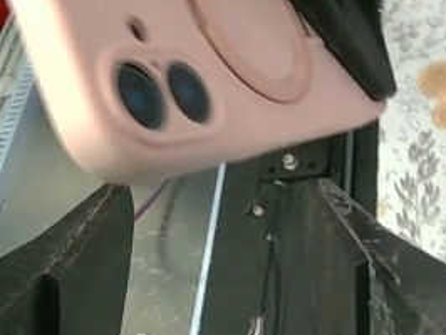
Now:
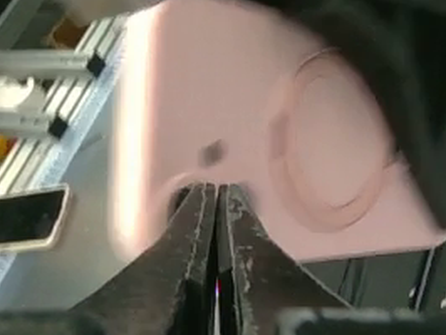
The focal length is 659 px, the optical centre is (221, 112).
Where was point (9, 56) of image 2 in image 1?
out of view
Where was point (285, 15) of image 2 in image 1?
moved
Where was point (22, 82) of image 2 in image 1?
out of view
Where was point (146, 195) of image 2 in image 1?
moved
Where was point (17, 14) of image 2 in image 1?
out of view
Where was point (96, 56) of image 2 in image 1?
out of view
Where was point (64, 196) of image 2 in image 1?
out of view
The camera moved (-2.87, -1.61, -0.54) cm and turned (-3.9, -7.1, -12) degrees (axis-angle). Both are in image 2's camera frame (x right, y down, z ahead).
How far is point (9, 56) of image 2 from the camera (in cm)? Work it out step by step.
Match in image 1: out of view, so can't triangulate
Estimated depth ≈ 103.2 cm
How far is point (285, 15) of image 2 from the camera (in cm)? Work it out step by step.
Match in image 1: it moved, so can't triangulate
Estimated depth ≈ 19.0 cm
